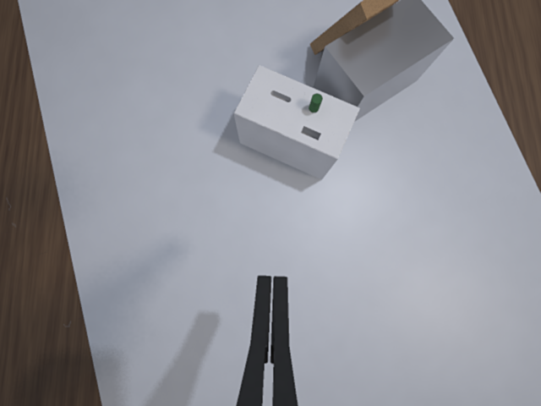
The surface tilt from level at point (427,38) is 0 deg.
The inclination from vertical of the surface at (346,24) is 0 deg.
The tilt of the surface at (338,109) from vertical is 90 deg.
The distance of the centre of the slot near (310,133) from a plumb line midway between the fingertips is 96 millimetres.
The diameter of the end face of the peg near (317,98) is 7 millimetres.
